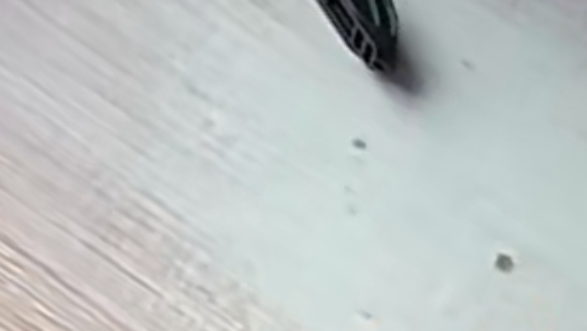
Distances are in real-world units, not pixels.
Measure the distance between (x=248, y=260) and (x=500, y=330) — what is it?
0.280 feet

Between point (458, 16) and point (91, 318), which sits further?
point (458, 16)

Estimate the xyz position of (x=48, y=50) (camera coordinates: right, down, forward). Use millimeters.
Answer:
(-88, -42, 431)

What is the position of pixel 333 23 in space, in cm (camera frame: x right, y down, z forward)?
(1.5, -5.3, 43.6)

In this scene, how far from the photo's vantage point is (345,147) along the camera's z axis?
413mm

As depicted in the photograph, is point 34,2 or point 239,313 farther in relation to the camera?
point 34,2

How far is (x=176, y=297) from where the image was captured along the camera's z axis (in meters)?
0.38

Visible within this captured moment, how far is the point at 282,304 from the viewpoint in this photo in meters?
0.38

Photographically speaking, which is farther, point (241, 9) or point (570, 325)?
point (241, 9)

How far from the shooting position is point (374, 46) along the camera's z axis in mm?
422

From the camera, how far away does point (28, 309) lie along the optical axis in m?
0.38

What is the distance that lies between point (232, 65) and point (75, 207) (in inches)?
3.05

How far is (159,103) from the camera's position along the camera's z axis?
16.64 inches

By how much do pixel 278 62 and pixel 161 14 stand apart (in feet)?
0.16

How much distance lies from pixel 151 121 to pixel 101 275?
61 mm

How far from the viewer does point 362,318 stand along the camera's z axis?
0.38 meters

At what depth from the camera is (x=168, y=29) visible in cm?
43.7

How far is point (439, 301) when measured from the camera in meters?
0.39

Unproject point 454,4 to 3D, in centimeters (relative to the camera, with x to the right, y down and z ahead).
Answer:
(6.1, -6.1, 44.4)

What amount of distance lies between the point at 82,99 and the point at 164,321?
0.09m

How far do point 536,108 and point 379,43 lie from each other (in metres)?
0.06
